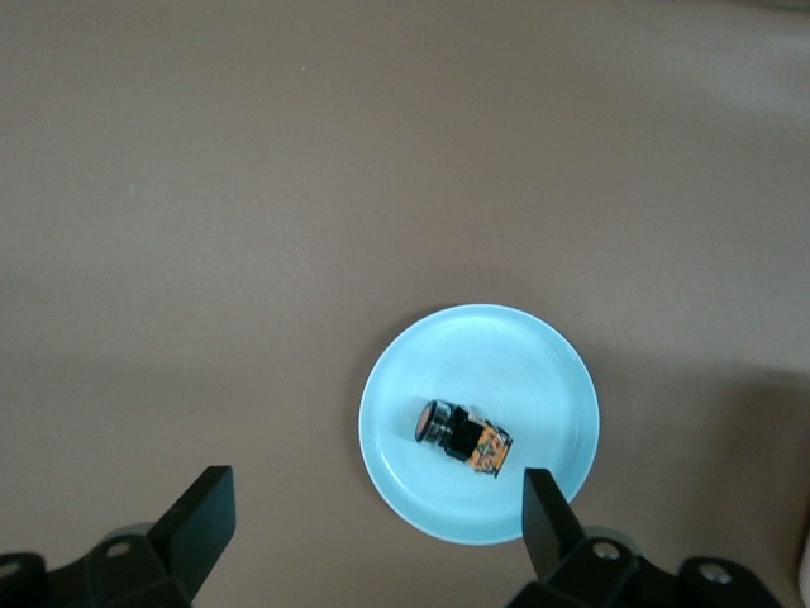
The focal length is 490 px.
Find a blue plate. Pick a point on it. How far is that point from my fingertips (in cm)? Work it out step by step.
Where the fingertips would meet: at (378, 495), depth ≈ 16.4 cm
Blue plate: at (485, 357), depth ≈ 38.8 cm
Forward = object depth - fingertip depth = 38.8 - 16.4 = 22.4 cm
Right of the fingertips ≈ 7.1 cm
Down from the fingertips ≈ -2.4 cm
Straight-line distance = sqrt(forward^2 + right^2 + down^2) = sqrt(22.4^2 + 7.1^2 + (-2.4)^2) = 23.6 cm
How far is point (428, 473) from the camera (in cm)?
39.1
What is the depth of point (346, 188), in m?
0.388
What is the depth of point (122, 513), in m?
0.385
